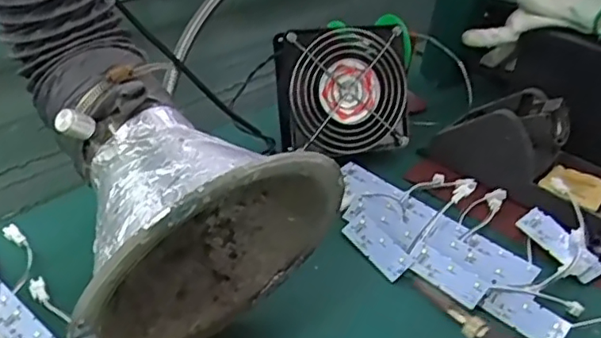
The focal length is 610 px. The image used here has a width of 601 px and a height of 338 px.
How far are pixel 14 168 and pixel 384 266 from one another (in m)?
0.344

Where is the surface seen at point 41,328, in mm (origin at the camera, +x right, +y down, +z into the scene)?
(-170, 105, 403)

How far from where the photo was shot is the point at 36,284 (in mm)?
439

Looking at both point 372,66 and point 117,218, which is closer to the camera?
point 117,218

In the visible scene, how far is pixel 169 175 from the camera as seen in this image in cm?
32.3

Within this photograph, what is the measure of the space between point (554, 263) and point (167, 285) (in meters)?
0.309

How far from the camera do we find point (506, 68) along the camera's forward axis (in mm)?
708

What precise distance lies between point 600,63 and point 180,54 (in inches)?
16.35

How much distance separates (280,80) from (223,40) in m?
0.578

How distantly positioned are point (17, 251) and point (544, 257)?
0.420m

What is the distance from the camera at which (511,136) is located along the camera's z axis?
56.5 cm

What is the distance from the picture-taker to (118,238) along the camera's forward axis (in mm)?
311

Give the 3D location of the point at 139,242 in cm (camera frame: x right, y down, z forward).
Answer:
(-7.4, 3.4, 28.1)

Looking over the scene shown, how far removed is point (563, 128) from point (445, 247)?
7.03 inches

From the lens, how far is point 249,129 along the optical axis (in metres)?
0.537

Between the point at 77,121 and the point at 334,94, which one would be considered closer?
the point at 77,121

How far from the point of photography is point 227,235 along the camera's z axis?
42.3cm

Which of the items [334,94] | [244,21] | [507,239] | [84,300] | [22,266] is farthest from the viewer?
[244,21]

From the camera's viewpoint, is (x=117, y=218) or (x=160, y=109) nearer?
(x=117, y=218)

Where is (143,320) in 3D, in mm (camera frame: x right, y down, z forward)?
(-98, 94, 381)

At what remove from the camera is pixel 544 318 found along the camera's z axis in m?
0.447

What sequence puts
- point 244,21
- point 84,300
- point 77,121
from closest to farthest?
point 84,300
point 77,121
point 244,21

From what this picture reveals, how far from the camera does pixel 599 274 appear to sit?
19.76 inches
